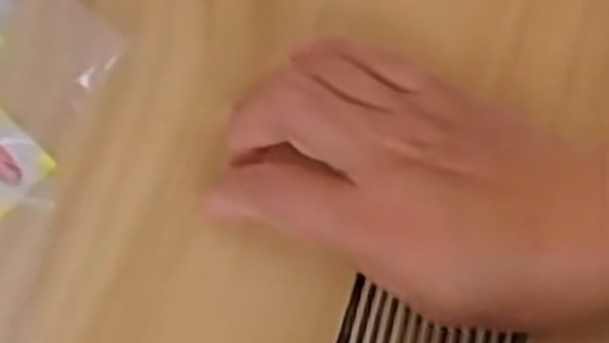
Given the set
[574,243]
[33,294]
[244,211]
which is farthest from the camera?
[33,294]

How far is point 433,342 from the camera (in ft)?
1.120

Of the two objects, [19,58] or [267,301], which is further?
[19,58]

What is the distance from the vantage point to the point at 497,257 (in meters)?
0.308

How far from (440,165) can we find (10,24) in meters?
0.182

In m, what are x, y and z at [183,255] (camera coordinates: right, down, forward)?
(-0.041, 0.029, 0.367)

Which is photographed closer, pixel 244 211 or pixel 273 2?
pixel 244 211

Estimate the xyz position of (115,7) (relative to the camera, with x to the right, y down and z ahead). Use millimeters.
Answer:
(-71, -62, 399)

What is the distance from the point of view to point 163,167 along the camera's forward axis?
376 millimetres

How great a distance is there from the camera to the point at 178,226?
1.214ft

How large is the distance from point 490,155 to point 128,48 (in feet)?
0.473

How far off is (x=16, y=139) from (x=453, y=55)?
0.535 ft

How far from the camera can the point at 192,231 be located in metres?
0.369

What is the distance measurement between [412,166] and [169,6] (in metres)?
0.130

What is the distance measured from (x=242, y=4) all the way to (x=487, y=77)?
0.098m

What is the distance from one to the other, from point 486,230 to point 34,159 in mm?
173

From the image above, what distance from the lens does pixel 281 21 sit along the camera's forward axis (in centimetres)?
38.8

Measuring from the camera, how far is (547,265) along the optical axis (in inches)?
12.03

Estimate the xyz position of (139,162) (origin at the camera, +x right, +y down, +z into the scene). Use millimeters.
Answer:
(-58, -3, 377)

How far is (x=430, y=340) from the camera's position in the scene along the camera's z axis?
1.121 ft

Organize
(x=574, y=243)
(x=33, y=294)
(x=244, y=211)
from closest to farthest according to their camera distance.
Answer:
(x=574, y=243), (x=244, y=211), (x=33, y=294)

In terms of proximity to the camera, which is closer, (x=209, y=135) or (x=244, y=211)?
(x=244, y=211)

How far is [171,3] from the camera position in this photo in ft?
1.307
